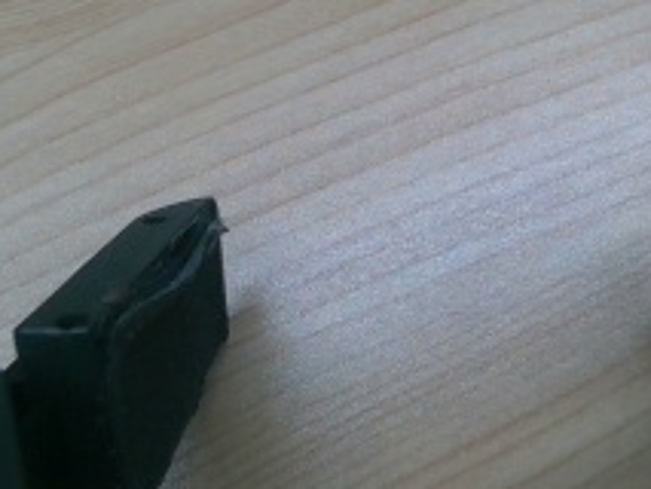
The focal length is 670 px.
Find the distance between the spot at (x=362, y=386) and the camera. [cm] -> About 10.5 centimetres
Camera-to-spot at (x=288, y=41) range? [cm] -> About 13.4 centimetres
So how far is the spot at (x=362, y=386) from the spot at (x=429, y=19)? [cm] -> About 7.6 centimetres
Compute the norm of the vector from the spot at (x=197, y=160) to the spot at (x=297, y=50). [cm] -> About 3.1 centimetres
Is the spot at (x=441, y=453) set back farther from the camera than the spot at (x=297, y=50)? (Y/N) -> N
